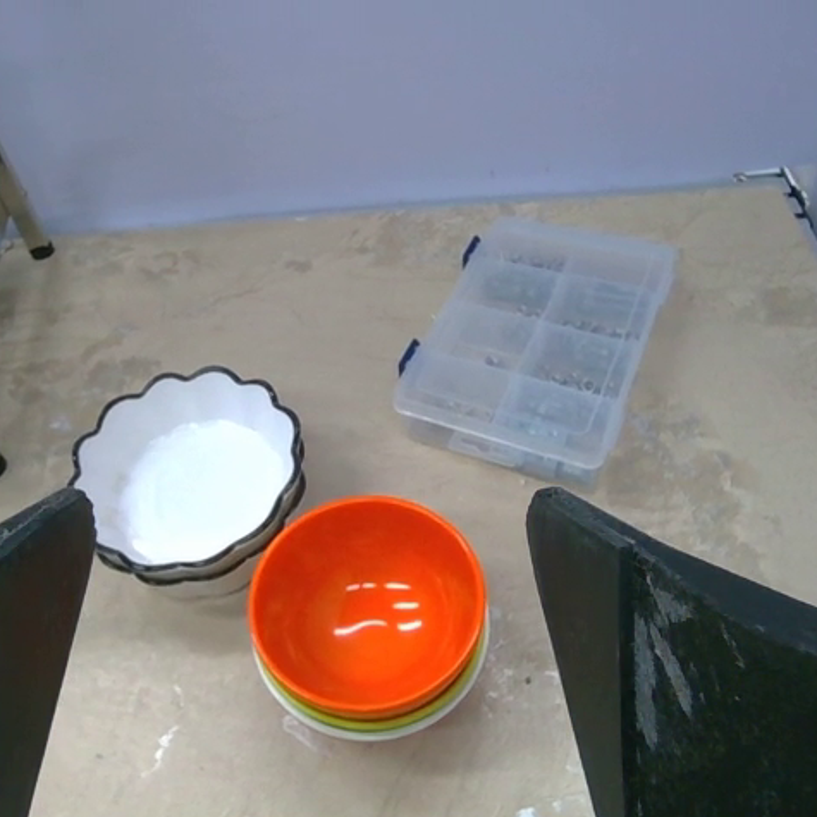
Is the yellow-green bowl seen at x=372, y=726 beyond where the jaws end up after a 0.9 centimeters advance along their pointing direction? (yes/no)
Yes
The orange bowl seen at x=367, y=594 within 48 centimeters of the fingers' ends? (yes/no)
Yes
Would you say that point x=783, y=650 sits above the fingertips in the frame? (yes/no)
No
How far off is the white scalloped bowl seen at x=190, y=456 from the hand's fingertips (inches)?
13.6 inches
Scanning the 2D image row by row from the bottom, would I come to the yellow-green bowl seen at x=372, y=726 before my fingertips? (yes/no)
Yes
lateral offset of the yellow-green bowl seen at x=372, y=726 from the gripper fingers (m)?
0.025 meters right
